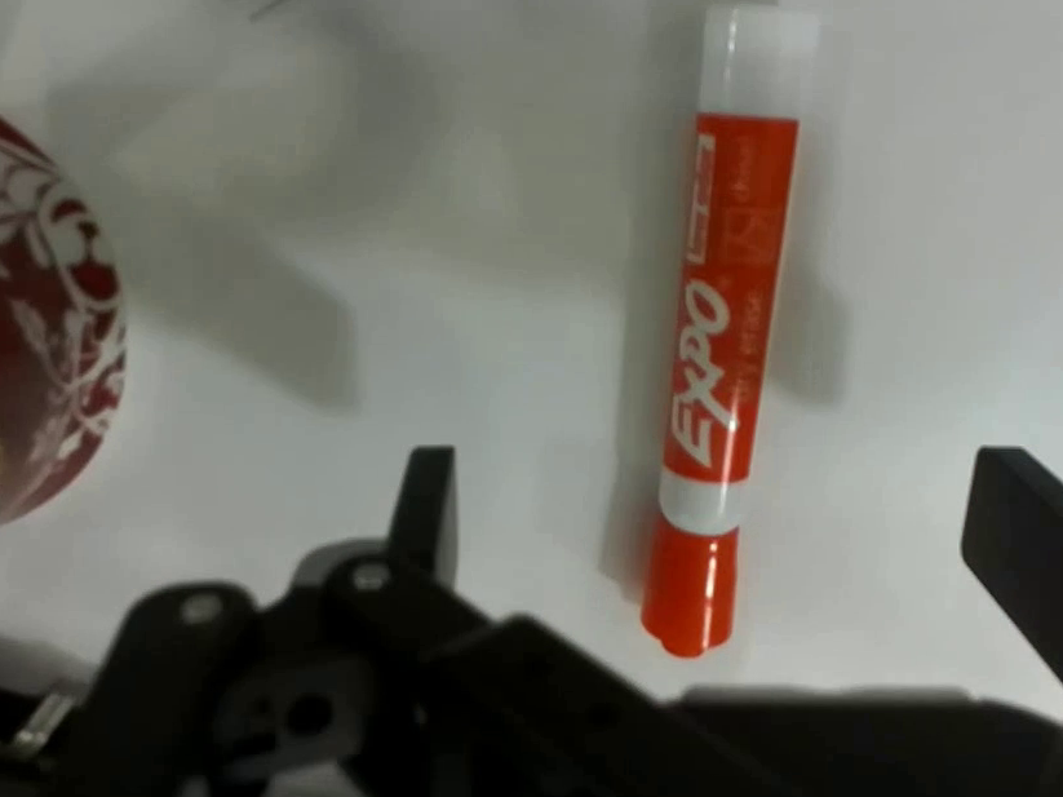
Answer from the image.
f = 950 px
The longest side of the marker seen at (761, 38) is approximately 119mm.
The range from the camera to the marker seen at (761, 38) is 149mm.
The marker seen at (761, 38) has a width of 16mm.
